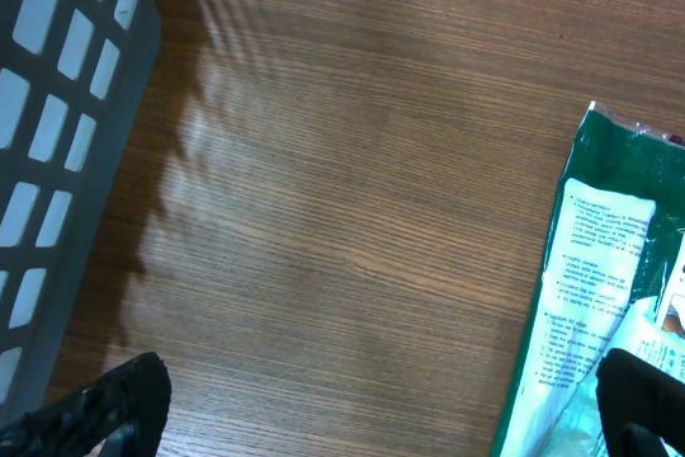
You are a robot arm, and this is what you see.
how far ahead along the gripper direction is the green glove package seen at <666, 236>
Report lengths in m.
~0.136 m

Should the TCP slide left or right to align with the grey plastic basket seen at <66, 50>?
left

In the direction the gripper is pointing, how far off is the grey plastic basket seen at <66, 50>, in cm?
~10.9 cm

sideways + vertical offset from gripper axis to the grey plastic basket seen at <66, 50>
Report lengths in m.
left by 0.128 m, then up by 0.065 m

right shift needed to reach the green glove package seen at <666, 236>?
yes

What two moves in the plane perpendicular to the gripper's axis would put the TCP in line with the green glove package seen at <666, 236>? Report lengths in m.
right by 0.160 m, then down by 0.033 m

